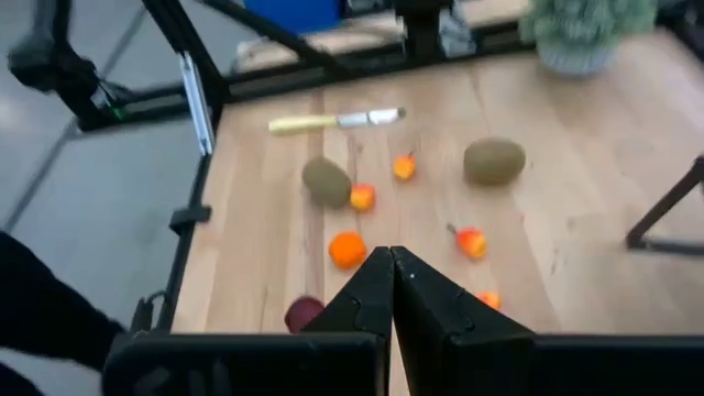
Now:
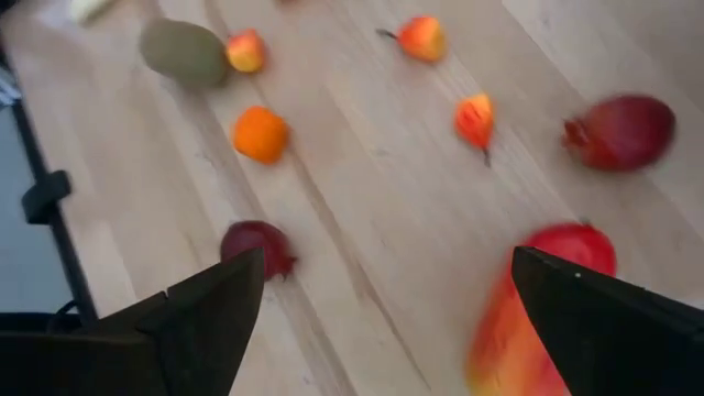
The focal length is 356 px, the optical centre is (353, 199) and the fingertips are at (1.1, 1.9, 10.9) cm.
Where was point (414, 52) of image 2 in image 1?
[464, 248]
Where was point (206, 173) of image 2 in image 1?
[298, 253]
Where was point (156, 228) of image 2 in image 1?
[248, 273]
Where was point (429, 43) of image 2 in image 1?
[475, 248]
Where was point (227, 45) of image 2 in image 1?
[353, 188]
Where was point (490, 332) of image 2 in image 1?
out of view
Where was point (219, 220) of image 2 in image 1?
[292, 288]
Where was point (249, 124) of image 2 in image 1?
[343, 241]
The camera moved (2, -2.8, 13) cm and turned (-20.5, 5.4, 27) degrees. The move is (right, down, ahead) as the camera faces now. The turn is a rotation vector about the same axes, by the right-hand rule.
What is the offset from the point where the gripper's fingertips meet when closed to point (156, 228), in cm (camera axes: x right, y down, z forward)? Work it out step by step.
In image 1: (248, 273)
Lens distortion: small
With the camera's turn undone = (248, 273) rotated by (20.5, -5.4, -27) degrees = (231, 197)
Shift in x = 231 - 156 = 75 px
Pixels from centre = 231 - 353 = -122 px
Depth = (focal length · move right - pixels from centre · move ahead) / shift = (356 · 2 - (-122) · 13) / 75 = (712 - (-1586)) / 75 = 2298 / 75 = 30.6 cm
Right of the camera = (x - centre x) · depth / focal length = (156 - 353) · 30.6 / 356 = -16.9 cm
Down from the camera = (y - centre y) · depth / focal length = (228 - 199) · 30.6 / 356 = 2.5 cm
Offset = (right, down, depth) - fingertips = (-16.9, 2.5, 30.6) - (1.1, 1.9, 10.9) = (-18.0, 0.6, 19.7) cm
Would closing now pinch that exact spot? no
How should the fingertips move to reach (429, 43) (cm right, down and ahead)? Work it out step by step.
In image 1: (475, 248)
Lens distortion: small, but the shift is too small to rely on once the turn is undone
Depth by eye ≈ 24.4 cm
Right of the camera = (x - centre x) · depth / focal length = (429 - 353) · 24.4 / 356 = 5.2 cm
Down from the camera = (y - centre y) · depth / focal length = (43 - 199) · 24.4 / 356 = -10.7 cm
Offset = (right, down, depth) - fingertips = (5.2, -10.7, 24.4) - (1.1, 1.9, 10.9) = (4.1, -12.6, 13.5) cm
Would closing now pinch that exact spot? no
